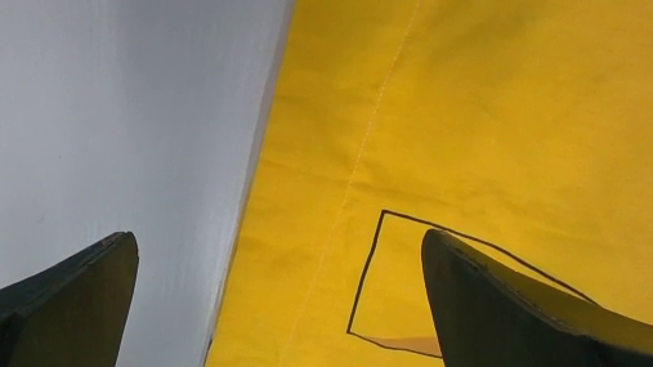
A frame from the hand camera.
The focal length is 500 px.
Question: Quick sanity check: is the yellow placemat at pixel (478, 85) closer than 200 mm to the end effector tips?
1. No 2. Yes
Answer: 2. Yes

